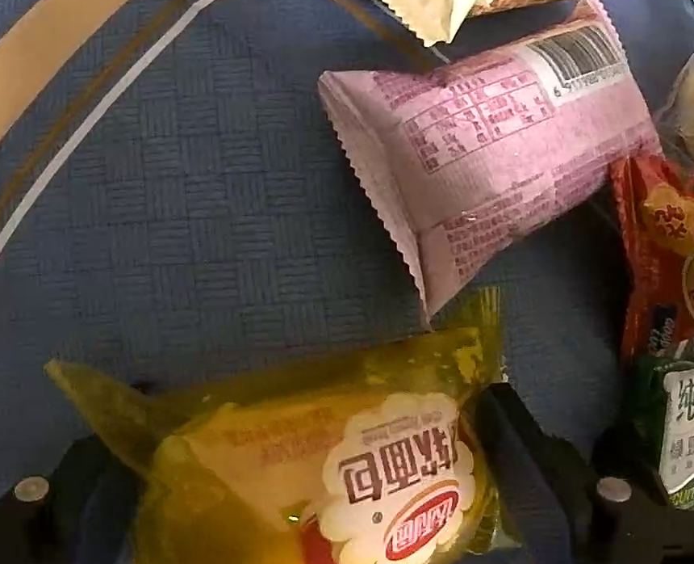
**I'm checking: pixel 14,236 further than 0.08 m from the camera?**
Yes

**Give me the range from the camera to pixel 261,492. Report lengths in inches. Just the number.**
3.0

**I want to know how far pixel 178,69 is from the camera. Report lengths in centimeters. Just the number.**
12.2

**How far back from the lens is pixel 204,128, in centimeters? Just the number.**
12.3

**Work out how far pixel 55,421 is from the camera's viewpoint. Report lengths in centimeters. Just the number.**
11.0

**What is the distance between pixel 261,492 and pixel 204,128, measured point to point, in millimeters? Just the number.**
92

